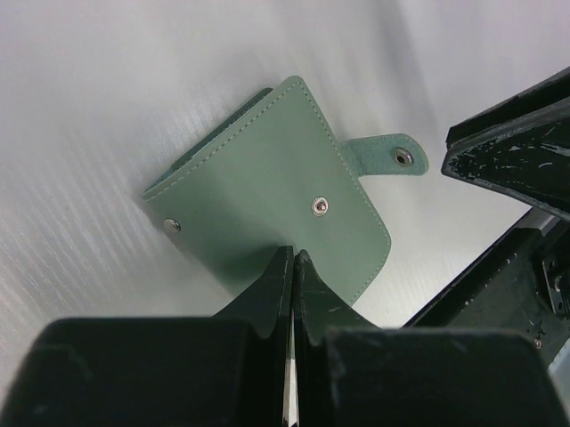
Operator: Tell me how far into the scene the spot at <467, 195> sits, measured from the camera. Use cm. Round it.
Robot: 23
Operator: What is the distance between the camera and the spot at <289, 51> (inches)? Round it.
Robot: 6
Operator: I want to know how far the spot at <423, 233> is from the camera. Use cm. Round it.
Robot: 21
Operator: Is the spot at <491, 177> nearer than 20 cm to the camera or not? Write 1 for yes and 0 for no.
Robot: 1
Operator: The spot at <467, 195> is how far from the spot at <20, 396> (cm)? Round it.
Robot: 25
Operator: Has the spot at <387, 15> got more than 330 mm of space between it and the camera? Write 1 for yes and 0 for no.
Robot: 0
